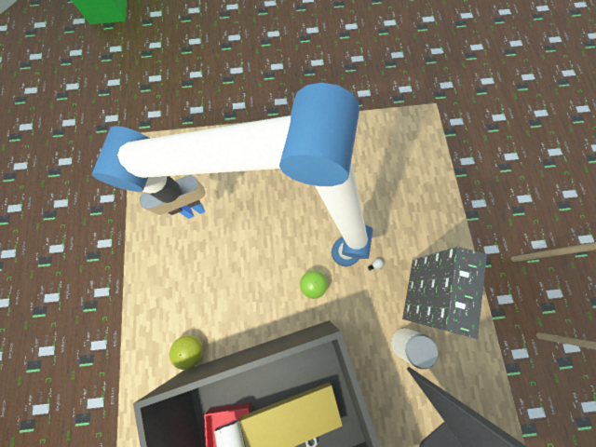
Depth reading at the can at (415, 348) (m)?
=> 0.631
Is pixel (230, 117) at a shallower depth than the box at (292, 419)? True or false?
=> False.
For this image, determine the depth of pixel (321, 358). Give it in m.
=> 0.727
